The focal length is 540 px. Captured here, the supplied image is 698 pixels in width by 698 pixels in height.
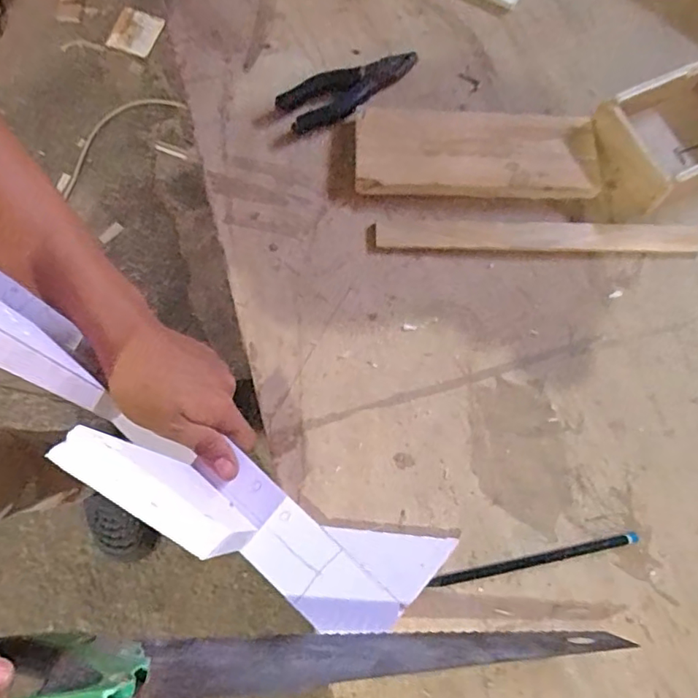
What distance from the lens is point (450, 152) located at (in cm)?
49.4

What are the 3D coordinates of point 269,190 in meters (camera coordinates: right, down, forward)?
(-0.074, -0.147, 0.502)

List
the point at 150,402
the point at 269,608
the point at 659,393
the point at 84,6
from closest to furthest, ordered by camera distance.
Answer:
the point at 150,402, the point at 659,393, the point at 269,608, the point at 84,6

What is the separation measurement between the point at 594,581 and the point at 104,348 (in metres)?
0.39

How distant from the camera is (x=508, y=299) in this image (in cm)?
47.0

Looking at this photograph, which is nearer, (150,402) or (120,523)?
(150,402)

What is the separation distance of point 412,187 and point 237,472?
0.956 feet

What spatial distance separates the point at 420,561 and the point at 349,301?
8.51 inches

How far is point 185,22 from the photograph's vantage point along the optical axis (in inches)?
21.79

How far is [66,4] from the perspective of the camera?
1.53 meters

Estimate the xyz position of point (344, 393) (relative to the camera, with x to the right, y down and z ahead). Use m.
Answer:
(-0.003, 0.037, 0.445)

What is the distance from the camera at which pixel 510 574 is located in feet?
1.32

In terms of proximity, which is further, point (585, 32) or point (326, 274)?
point (585, 32)

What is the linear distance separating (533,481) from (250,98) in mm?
434

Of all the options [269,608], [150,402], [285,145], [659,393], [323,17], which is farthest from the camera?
[269,608]

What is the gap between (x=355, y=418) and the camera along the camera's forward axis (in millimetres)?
438

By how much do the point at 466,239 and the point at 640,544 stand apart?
28.3 cm

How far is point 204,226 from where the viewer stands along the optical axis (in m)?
1.35

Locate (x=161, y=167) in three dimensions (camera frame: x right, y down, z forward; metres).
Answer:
(-0.481, -0.466, 1.387)

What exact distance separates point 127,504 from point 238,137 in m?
0.38

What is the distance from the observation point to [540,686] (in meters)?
0.38

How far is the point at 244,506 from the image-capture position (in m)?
0.40

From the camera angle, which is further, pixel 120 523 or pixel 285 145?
pixel 120 523
